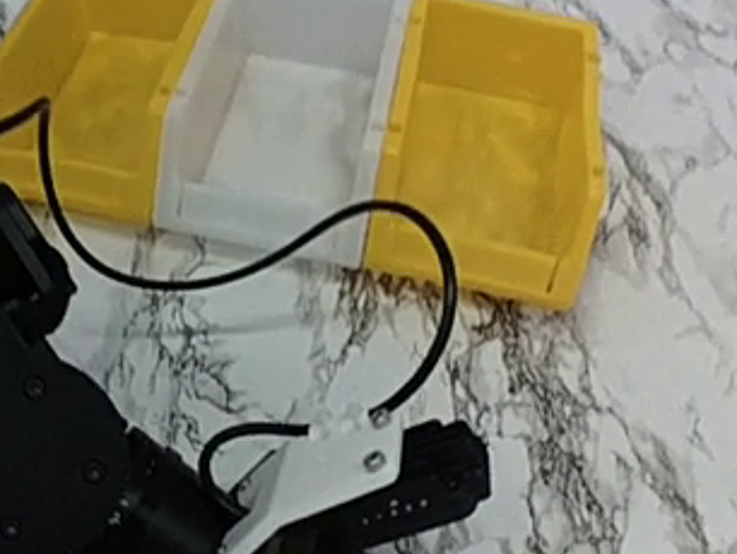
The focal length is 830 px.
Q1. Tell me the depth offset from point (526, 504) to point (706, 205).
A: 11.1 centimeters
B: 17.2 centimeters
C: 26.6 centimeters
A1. A: 11.1 centimeters

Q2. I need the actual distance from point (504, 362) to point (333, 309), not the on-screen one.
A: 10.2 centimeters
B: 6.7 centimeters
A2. A: 10.2 centimeters

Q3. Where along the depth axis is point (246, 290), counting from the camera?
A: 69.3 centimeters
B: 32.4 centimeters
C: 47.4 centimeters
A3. C: 47.4 centimeters

